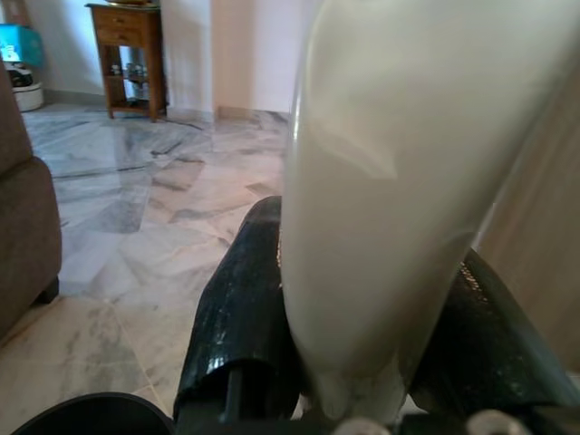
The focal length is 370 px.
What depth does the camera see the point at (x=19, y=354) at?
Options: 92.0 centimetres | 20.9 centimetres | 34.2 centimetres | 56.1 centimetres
92.0 centimetres
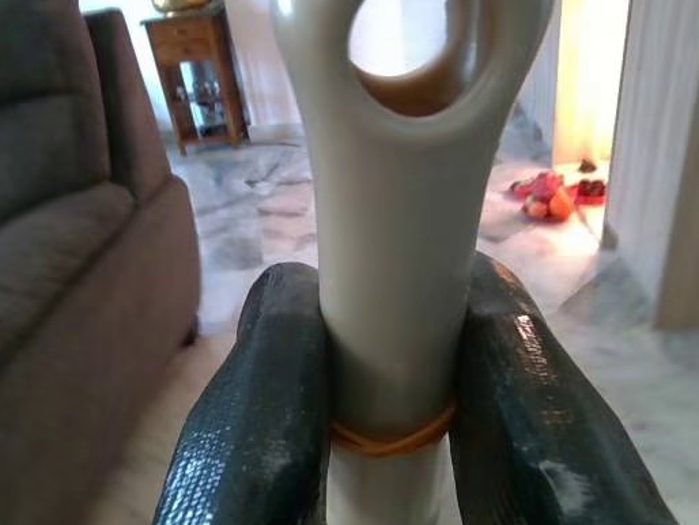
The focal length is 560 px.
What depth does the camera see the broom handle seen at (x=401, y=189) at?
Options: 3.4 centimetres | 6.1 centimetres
6.1 centimetres
